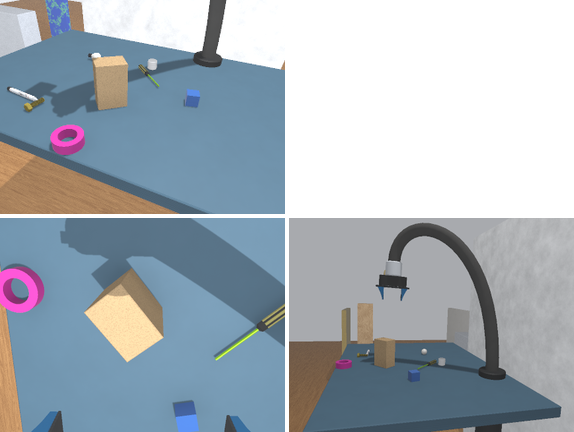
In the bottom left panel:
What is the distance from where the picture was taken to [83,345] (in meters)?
0.36

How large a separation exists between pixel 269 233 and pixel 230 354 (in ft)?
0.51

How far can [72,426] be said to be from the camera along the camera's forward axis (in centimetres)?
40.8

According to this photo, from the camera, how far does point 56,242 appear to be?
31.6 cm

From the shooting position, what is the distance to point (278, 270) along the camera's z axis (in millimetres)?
312

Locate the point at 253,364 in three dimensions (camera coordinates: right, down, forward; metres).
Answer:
(0.148, 0.052, 0.354)

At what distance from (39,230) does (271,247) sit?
270 millimetres

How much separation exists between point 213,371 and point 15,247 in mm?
299

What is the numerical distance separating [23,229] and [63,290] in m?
0.08

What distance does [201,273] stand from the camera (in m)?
0.32

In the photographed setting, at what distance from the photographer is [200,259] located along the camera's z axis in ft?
1.02

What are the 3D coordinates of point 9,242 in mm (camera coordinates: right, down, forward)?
(-160, -99, 319)

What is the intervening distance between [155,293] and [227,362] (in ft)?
0.45

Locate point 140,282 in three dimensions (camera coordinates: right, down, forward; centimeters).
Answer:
(-0.2, -4.9, 30.8)

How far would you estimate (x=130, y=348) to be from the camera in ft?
0.81

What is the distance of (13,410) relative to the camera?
4.482ft

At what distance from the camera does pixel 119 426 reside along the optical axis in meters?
0.40
